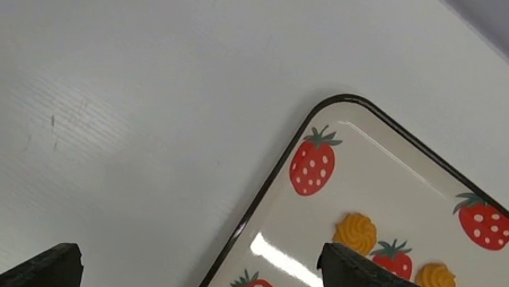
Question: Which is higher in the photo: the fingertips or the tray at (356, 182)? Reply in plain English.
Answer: In the photo, the tray at (356, 182) appears higher than the fingertips.

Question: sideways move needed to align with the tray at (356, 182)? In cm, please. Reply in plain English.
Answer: To line the gripper up with the tray at (356, 182), it needs to move 13.3 cm to the right.

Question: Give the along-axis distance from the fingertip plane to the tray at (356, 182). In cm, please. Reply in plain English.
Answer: The approach-axis offset between the TCP and the tray at (356, 182) is 18.6 cm.

